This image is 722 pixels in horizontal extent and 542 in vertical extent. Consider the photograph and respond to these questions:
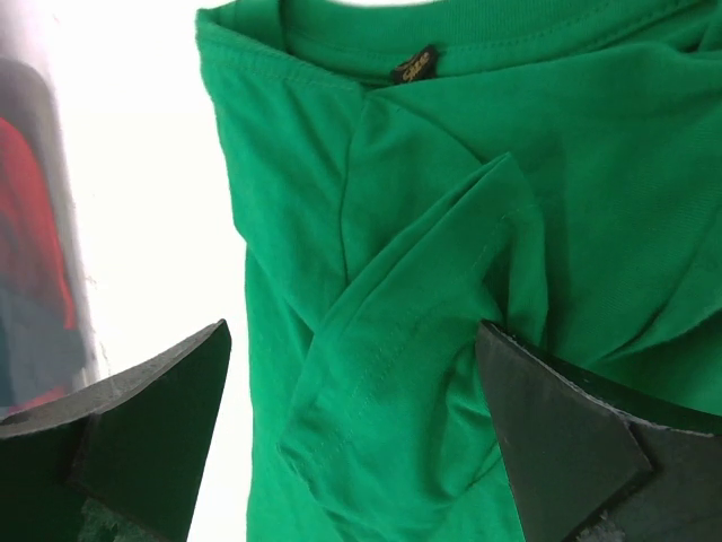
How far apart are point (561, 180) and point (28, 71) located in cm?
39.7

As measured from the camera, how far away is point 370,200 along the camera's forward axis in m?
0.153

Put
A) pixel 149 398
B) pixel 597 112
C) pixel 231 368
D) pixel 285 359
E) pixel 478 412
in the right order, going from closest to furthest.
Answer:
1. pixel 149 398
2. pixel 597 112
3. pixel 478 412
4. pixel 285 359
5. pixel 231 368

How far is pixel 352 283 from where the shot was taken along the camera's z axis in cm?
15.5

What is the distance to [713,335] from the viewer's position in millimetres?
112

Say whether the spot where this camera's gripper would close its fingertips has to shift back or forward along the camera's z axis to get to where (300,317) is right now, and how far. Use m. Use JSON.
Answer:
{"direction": "forward", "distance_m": 0.031}

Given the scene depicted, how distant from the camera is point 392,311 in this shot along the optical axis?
148mm

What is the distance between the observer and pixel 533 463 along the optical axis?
10.6 cm

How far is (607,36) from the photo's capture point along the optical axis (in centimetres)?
11.5

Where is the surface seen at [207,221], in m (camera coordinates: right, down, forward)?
(-0.084, -0.028, 0.244)

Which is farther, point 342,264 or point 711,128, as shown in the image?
point 342,264

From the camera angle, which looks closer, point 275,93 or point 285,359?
point 275,93

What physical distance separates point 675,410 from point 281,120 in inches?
5.57

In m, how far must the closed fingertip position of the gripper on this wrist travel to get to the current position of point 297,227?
0.045

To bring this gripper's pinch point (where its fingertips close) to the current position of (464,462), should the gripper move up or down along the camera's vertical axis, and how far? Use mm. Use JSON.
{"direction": "down", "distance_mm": 47}

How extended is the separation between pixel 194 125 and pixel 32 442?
204mm

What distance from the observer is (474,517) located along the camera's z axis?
16.5cm

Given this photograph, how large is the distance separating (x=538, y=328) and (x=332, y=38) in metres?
0.123

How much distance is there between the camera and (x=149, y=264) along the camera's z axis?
0.972ft

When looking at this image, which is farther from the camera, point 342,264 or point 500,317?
point 342,264

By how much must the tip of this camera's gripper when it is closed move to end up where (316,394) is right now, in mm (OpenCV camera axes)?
(-15, 28, 27)

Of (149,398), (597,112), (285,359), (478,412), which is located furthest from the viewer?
(285,359)

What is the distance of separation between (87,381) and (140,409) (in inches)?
15.35

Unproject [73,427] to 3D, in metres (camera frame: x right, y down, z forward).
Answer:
(-0.045, 0.025, 0.069)

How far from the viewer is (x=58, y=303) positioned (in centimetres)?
38.7

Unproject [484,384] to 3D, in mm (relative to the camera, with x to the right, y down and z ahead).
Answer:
(41, 37, 144)

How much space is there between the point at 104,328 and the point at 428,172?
33.9 cm
